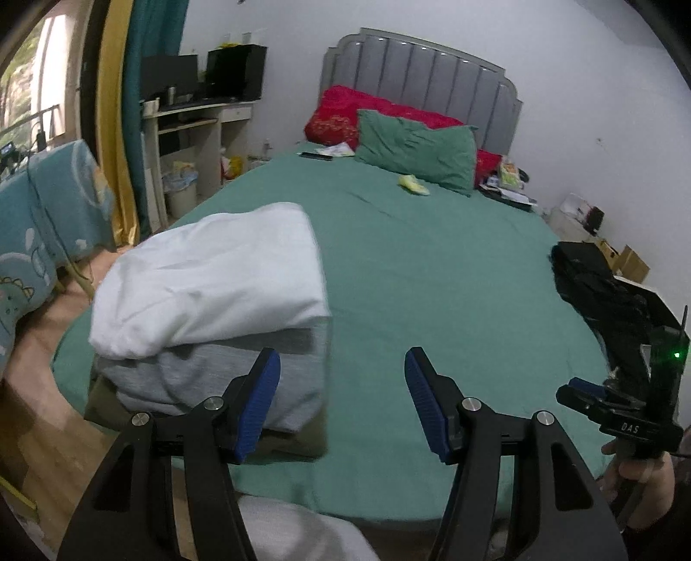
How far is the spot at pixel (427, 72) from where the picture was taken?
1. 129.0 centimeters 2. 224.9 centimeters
1
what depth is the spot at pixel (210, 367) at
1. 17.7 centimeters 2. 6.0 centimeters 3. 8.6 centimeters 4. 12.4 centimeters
1
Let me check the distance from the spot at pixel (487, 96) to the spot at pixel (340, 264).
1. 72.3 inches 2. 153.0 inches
1
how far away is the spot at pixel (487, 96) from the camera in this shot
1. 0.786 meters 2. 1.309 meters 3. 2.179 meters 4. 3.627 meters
2
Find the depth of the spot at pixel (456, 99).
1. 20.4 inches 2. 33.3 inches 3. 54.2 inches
3
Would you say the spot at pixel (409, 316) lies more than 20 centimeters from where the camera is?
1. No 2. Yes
2
